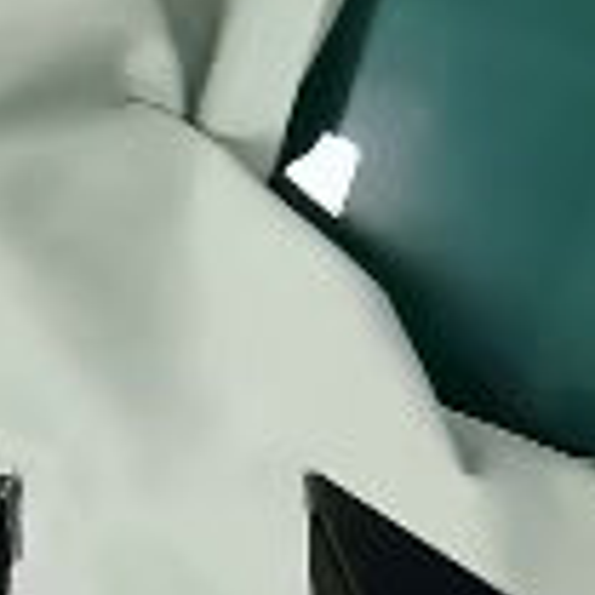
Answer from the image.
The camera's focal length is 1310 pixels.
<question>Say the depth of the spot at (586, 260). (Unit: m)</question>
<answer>Its depth is about 0.398 meters.</answer>
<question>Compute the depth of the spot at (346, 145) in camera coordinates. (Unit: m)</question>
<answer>I'd estimate 0.419 meters.</answer>
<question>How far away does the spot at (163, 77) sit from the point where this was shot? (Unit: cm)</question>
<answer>That's 41.2 centimeters.</answer>
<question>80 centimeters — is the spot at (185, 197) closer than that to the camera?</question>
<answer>Yes</answer>
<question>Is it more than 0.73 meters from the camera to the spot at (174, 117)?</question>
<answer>No</answer>
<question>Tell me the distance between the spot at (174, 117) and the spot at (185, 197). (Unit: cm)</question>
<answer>~2.6 centimeters</answer>
